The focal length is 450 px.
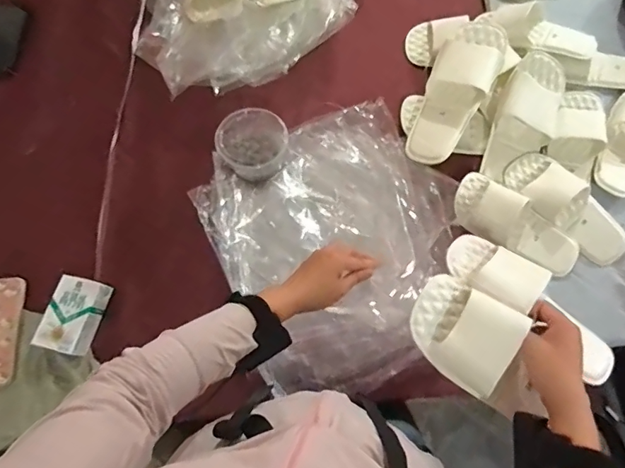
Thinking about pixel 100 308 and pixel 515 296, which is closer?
pixel 515 296

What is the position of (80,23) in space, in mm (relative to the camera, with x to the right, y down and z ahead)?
(-405, -373, 834)

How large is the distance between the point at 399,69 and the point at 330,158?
229 millimetres

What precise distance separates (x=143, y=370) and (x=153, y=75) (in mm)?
560

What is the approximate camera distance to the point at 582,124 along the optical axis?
0.75 m

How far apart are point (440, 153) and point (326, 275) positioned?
32.0 cm

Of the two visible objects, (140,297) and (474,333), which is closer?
(474,333)

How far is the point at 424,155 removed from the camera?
0.75 meters

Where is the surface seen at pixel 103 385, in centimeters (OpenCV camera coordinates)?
(-17.6, 12.8, 40.9)

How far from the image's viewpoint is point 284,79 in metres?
0.81

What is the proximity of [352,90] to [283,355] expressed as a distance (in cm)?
47.1

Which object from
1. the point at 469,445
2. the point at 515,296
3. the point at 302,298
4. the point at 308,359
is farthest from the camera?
the point at 469,445

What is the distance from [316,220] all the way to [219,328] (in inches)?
11.48

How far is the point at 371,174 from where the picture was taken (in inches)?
30.28

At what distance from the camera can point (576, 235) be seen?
0.73 meters

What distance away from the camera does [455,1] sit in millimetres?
880

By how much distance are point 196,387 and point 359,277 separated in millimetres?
234

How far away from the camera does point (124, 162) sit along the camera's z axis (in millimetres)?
761

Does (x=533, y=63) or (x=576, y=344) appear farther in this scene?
(x=533, y=63)

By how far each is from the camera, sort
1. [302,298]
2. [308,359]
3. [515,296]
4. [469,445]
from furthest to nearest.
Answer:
[469,445], [308,359], [302,298], [515,296]

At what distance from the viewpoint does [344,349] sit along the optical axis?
694mm

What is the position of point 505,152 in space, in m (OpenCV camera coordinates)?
(0.340, -0.144, 0.761)

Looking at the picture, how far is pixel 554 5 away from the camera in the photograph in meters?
0.85
